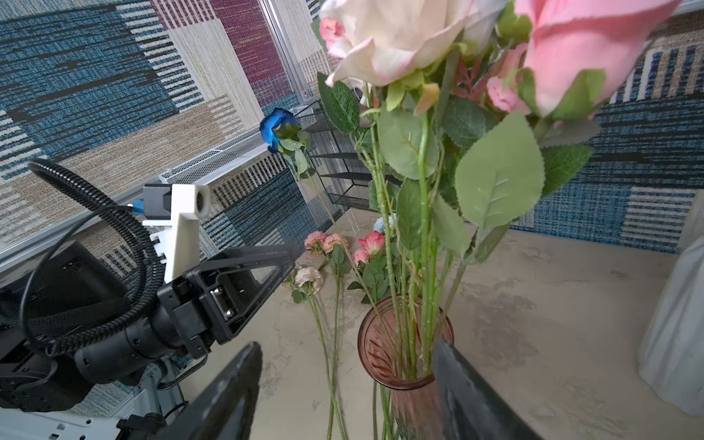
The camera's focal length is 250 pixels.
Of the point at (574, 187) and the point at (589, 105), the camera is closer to the point at (589, 105).
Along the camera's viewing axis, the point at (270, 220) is 84 centimeters out.
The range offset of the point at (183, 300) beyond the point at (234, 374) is 14 centimeters.
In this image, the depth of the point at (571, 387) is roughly 35 centimeters.
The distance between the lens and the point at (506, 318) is 45 centimeters.
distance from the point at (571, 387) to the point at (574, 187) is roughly 35 centimeters
